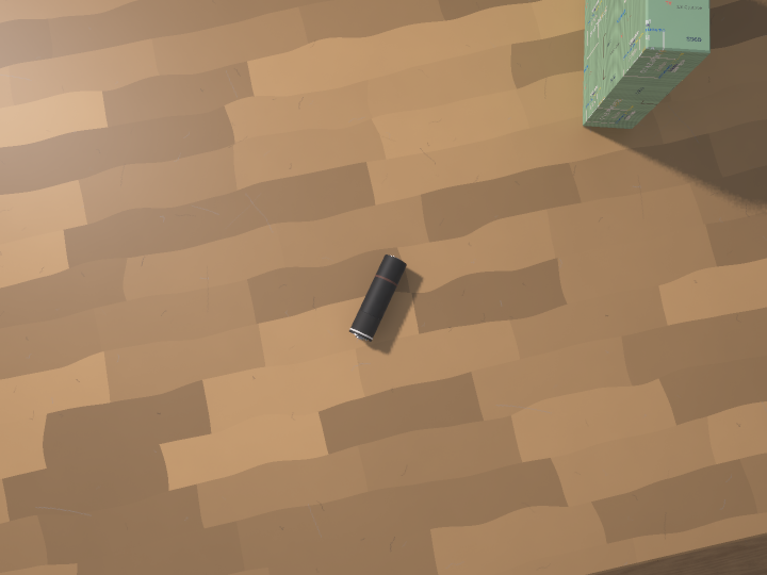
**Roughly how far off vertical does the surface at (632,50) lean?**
Approx. 0°.

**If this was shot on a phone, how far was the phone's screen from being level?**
Approx. 8°.

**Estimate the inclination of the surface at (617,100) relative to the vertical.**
Approx. 0°.

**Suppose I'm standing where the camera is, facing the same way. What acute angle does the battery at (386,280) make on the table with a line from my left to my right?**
Approx. 65°.

